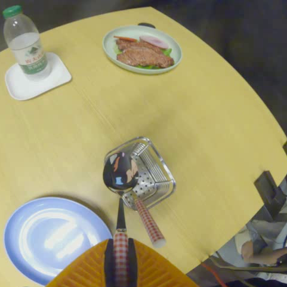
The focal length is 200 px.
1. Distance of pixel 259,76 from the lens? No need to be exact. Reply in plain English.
Approximately 76 cm.
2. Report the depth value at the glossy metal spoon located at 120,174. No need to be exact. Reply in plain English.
Depth: 19 cm.
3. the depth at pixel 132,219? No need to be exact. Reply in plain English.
33 cm or so.
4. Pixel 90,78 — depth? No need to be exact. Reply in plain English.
I'd estimate 40 cm.
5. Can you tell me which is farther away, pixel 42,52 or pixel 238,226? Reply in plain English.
That would be pixel 238,226.
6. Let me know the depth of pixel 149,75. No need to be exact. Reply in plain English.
Maybe 44 cm.
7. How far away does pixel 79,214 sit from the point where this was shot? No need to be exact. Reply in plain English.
30 cm from the camera.
